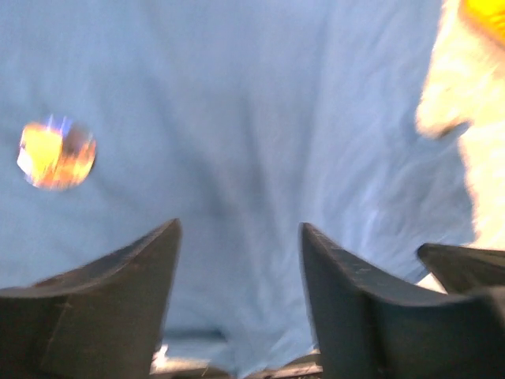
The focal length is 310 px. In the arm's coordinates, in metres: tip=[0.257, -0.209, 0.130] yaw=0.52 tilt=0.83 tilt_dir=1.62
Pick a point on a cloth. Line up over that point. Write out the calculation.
Cloth: at (248, 118)
Spot straight below the gripper: (184, 192)
Offset right in the picture ≈ 0.055 m
Offset up in the picture ≈ 0.060 m
Picture right, in the arm's axes = (cos(yaw), sin(yaw)) = (cos(0.52), sin(0.52)) = (0.868, 0.497)
Picture up, in the arm's axes = (-sin(yaw), cos(yaw)) = (-0.497, 0.868)
Move = offset right × picture right + offset up × picture up = 0.055 × (0.868, 0.497) + 0.060 × (-0.497, 0.868) = (0.018, 0.079) m
New position = tip + move = (0.257, -0.209) + (0.018, 0.079) = (0.275, -0.130) m
Distance to move = √(0.018² + 0.079²) = 0.081 m
Lined up before the move (within 0.02 m)? 0.081 ≥ 0.02, so no
